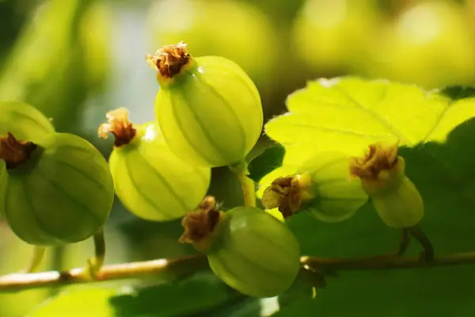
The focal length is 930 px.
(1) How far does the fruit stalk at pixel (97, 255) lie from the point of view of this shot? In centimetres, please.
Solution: around 8.4 cm
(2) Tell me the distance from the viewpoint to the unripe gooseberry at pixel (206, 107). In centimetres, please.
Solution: around 7.7 cm
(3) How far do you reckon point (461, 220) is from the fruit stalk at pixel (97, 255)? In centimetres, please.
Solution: around 3.3 cm
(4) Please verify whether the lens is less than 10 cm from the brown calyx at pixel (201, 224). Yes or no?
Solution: yes
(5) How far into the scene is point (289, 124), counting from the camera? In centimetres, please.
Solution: around 8.1 cm
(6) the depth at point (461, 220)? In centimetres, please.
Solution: around 8.6 cm
